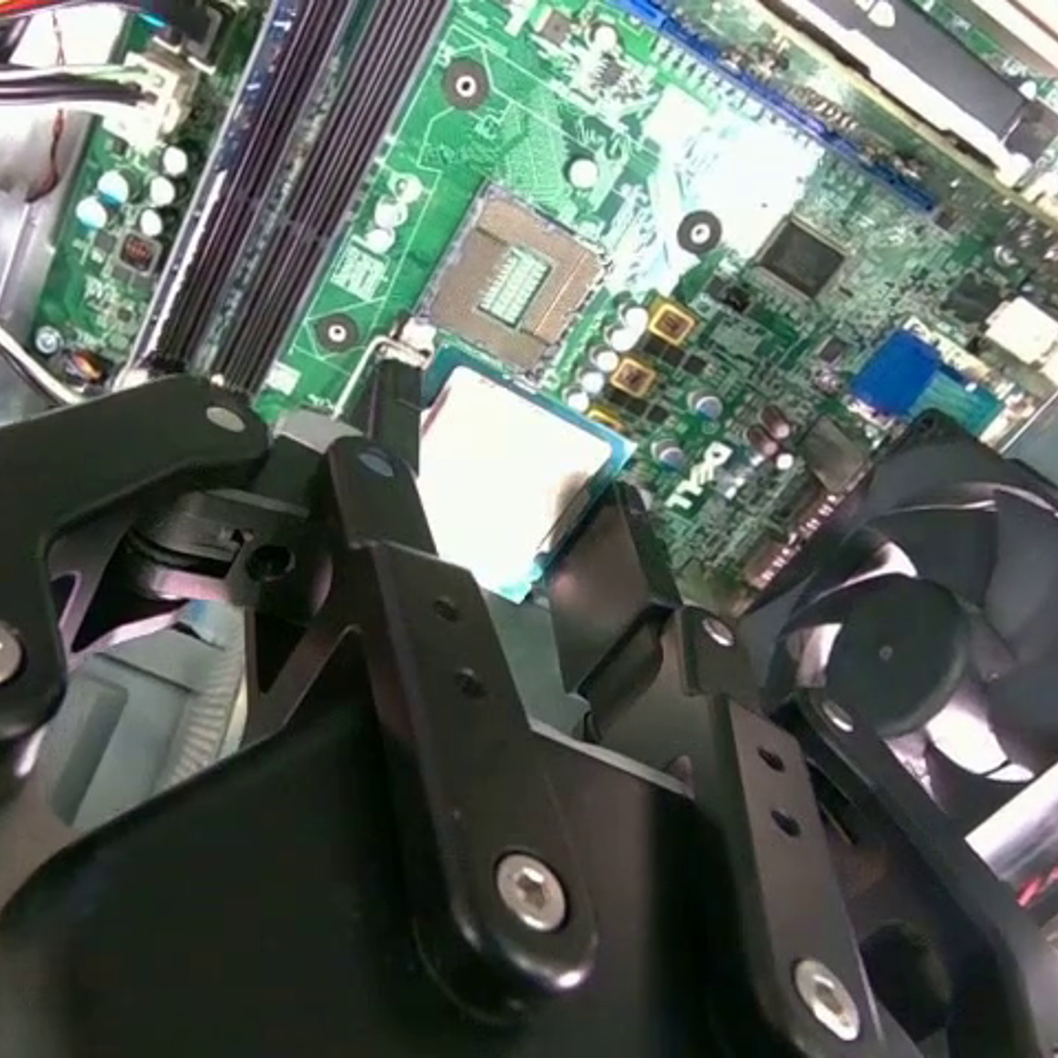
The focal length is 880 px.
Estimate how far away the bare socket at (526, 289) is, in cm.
24.9
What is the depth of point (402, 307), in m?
0.250
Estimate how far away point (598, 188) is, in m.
0.234
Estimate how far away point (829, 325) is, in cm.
25.1
